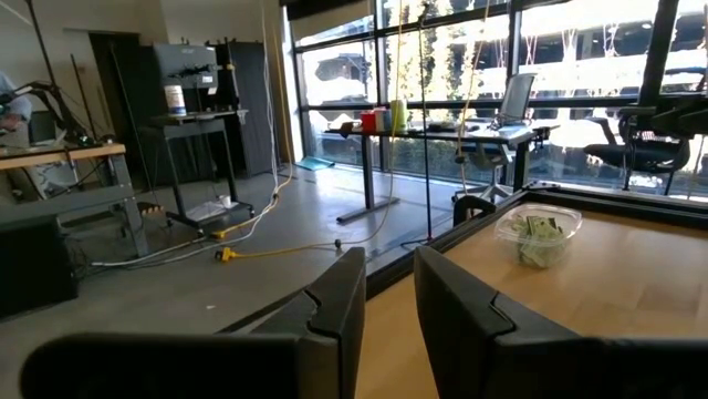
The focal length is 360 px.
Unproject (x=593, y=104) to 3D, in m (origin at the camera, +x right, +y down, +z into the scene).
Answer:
(1.751, -0.727, 2.624)

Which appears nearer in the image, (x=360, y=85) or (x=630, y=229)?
(x=630, y=229)

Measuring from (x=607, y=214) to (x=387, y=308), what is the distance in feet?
1.649

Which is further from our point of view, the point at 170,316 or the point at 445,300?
the point at 170,316

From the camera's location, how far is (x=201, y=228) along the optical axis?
2.795 meters

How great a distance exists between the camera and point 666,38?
3.355ft

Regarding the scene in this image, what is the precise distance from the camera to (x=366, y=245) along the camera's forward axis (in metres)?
2.505

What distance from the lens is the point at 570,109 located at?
273.0 cm

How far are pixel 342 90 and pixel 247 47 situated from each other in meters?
1.131

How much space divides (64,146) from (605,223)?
9.548 ft

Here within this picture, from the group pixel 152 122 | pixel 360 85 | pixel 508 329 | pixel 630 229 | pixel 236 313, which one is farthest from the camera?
pixel 360 85

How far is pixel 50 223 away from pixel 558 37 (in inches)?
145.37

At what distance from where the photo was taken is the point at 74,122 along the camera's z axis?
8.168 ft

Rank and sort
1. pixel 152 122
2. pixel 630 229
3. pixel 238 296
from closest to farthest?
1. pixel 630 229
2. pixel 238 296
3. pixel 152 122

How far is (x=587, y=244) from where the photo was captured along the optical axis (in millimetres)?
550

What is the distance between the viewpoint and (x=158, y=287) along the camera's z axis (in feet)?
6.930

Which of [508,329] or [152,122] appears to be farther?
[152,122]

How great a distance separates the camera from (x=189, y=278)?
86.20 inches

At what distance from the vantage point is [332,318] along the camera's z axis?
0.208 ft

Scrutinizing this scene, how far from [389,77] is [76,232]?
10.601ft

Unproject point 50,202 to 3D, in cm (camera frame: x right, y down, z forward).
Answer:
(-204.6, -0.5, 235.8)

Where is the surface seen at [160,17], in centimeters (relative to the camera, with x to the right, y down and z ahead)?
(-212.7, -201.3, 383.9)

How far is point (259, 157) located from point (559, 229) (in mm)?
3933
